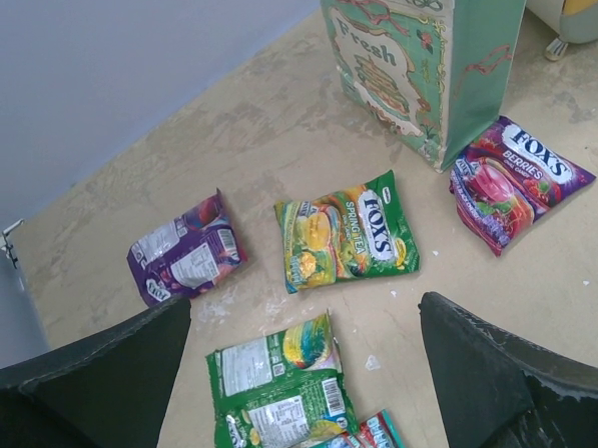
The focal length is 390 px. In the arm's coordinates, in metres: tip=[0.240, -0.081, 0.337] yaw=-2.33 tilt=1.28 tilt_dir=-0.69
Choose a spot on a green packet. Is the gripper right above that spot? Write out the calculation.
Green packet: pixel (278, 393)
Spot straight below the gripper: (377, 378)
Gap right in the picture: about -0.103 m
Gap up in the picture: about -0.016 m
Picture right, in the arm's axes = (cos(yaw), sin(yaw)) = (cos(-2.33), sin(-2.33)) = (-0.688, -0.725)
Picture up, in the arm's axes = (-sin(yaw), cos(yaw)) = (0.725, -0.688)
Move = gap right * picture right + gap up * picture up = -0.103 * (-0.688, -0.725) + (-0.016) * (0.725, -0.688) = (0.059, 0.086) m
New position = tip + move = (0.240, -0.081) + (0.059, 0.086) = (0.299, 0.005) m
Distance to move = sqrt(0.059^2 + 0.086^2) = 0.104 m
Lined up (within 0.02 m)? 0.104 >= 0.02, so no
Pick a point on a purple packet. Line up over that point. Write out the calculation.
Purple packet: pixel (183, 258)
Spot straight below the gripper: (377, 378)
Gap right in the picture: about -0.242 m
Gap up in the picture: about 0.151 m
Picture right, in the arm's axes = (cos(yaw), sin(yaw)) = (cos(-2.33), sin(-2.33)) = (-0.688, -0.725)
Picture up, in the arm's axes = (-sin(yaw), cos(yaw)) = (0.725, -0.688)
Move = gap right * picture right + gap up * picture up = -0.242 * (-0.688, -0.725) + 0.151 * (0.725, -0.688) = (0.276, 0.072) m
New position = tip + move = (0.240, -0.081) + (0.276, 0.072) = (0.516, -0.009) m
Distance to move = sqrt(0.276^2 + 0.072^2) = 0.285 m
Lined up before the move (within 0.02 m)? 0.285 >= 0.02, so no
